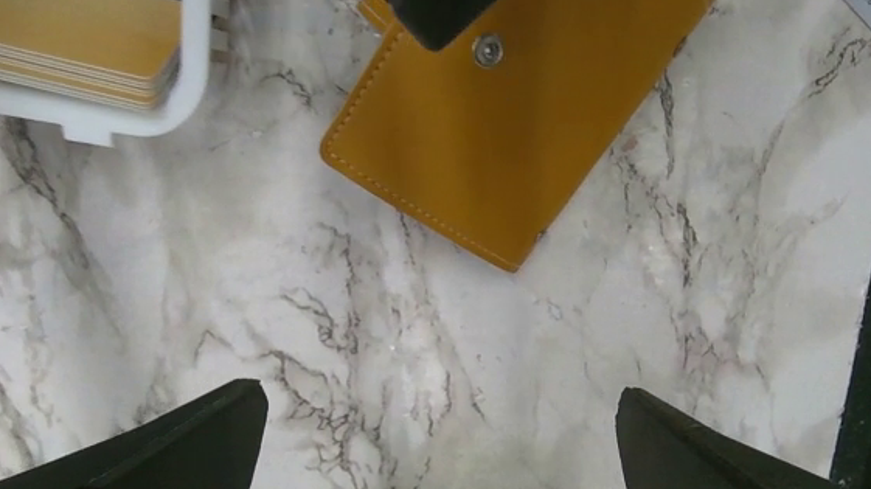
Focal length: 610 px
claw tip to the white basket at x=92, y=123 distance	127 mm
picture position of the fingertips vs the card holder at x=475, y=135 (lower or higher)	lower
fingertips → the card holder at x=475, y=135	84 mm
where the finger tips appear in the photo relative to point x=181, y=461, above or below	above
